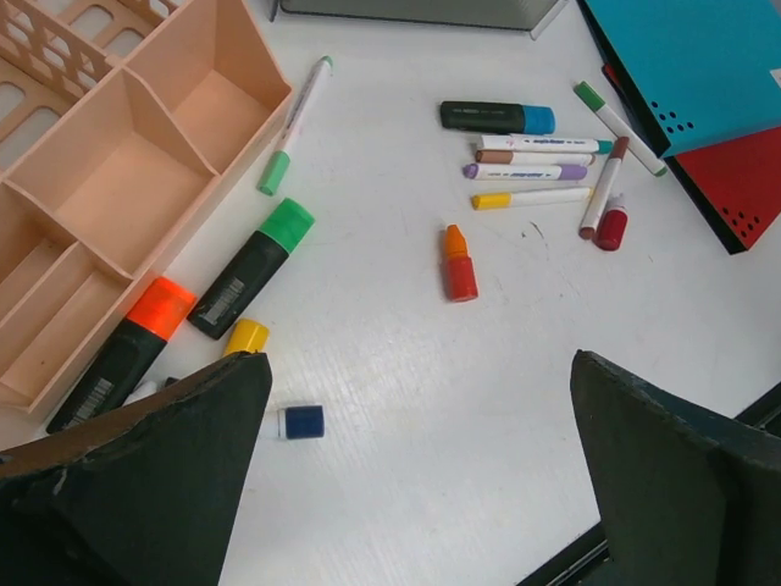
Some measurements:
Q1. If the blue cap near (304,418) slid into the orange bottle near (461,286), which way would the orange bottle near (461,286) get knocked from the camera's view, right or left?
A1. right

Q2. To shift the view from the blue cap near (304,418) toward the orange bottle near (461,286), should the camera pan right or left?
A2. right

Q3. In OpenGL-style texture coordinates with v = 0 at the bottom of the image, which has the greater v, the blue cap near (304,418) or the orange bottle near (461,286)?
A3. the orange bottle

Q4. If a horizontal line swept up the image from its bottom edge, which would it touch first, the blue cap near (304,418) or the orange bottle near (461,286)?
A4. the blue cap

